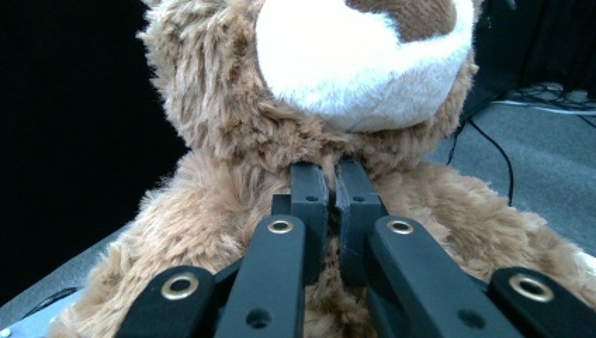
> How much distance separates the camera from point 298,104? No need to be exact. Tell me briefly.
Its depth is about 0.12 meters.
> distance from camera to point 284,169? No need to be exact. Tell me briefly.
It's about 0.13 meters away.
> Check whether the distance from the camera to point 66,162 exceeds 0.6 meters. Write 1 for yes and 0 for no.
1
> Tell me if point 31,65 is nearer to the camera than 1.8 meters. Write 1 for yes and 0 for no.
1
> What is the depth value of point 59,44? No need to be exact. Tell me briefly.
Somewhere near 0.76 meters.
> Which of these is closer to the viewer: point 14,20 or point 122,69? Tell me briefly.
Looks like point 14,20.
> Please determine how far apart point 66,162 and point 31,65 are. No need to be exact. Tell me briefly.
Just about 0.26 meters.
